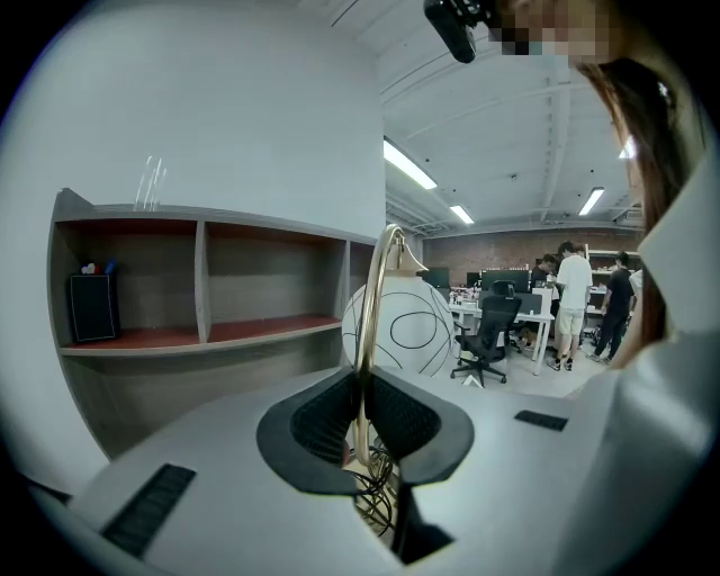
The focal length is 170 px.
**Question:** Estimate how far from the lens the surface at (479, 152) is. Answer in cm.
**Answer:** About 168.7cm.

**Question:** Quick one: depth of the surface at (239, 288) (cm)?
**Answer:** About 34.3cm.

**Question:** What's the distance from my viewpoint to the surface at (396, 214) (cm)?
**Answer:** About 402.2cm.

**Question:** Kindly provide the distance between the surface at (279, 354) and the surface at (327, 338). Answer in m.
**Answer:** About 0.140m.

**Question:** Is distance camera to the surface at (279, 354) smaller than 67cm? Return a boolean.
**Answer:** True

